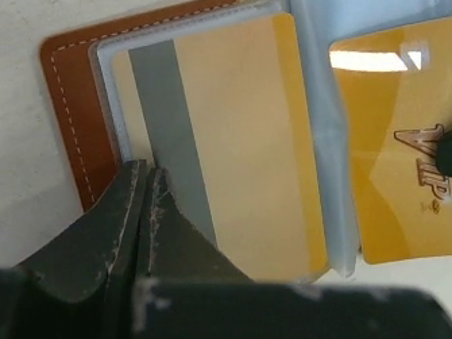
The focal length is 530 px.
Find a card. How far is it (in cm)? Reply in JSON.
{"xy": [412, 80], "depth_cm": 16.9}
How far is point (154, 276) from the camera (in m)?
0.075
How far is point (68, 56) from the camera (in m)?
0.143
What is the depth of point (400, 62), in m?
0.169
